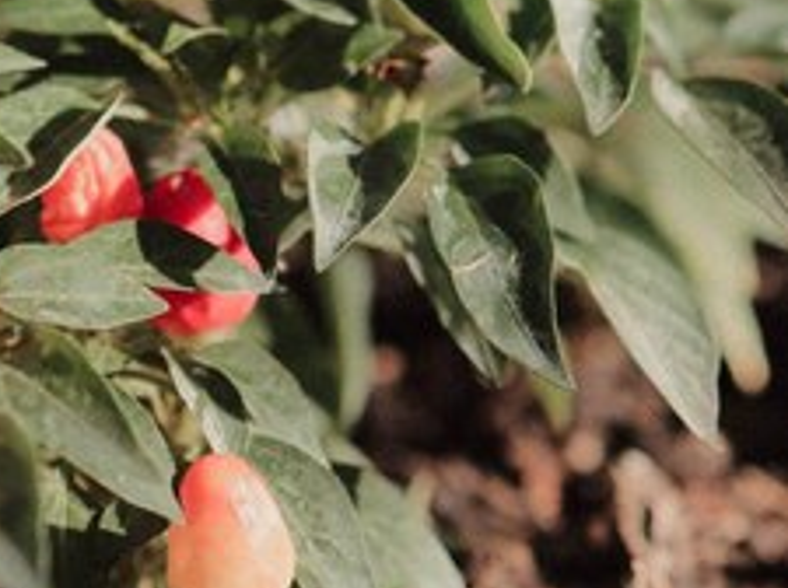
### i wonder if the small ripening pepper at x=215, y=232 is wider than 26mm
Reply YES or NO.
NO

### In this picture, how far from the camera is the small ripening pepper at x=215, y=232 (mm)? Leave out the unit.
518

